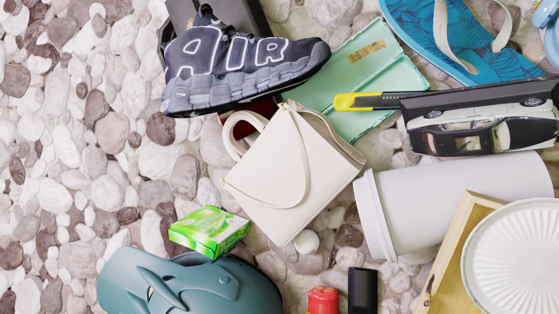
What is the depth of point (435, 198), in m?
0.464
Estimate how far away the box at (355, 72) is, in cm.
61.2
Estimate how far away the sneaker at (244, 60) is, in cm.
57.5
